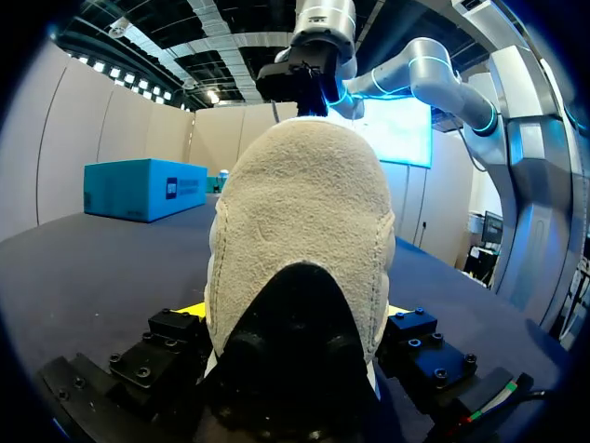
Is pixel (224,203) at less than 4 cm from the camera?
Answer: No
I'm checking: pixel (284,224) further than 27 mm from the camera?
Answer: Yes
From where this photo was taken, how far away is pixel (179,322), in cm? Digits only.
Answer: 6.1
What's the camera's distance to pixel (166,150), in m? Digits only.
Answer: 2.117
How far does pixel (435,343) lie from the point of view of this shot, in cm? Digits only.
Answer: 5.2
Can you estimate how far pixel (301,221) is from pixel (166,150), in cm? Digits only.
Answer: 285.8
